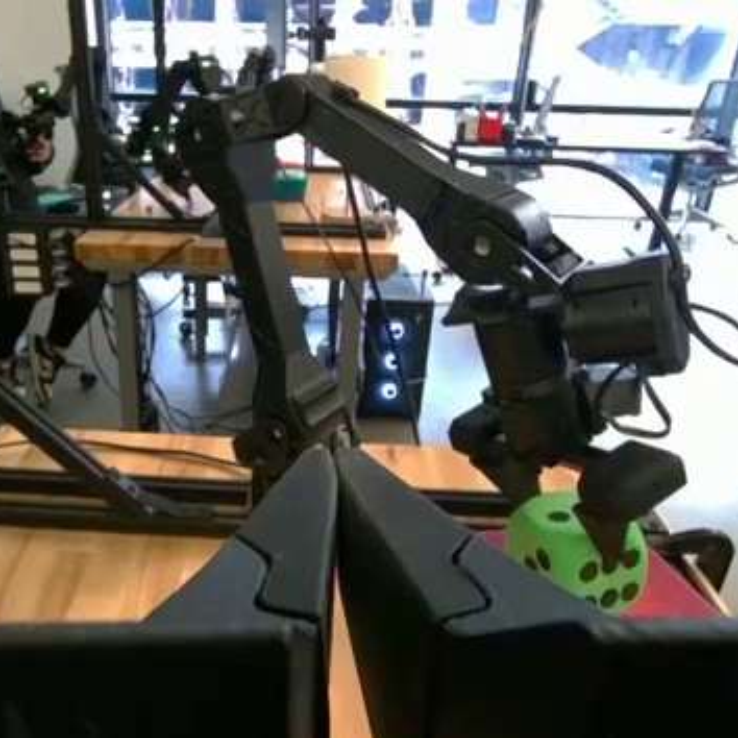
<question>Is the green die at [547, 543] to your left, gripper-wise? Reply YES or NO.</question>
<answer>NO</answer>
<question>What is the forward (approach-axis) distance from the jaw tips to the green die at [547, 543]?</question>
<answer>About 0.295 m.</answer>
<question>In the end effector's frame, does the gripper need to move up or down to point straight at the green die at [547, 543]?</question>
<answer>Down.</answer>
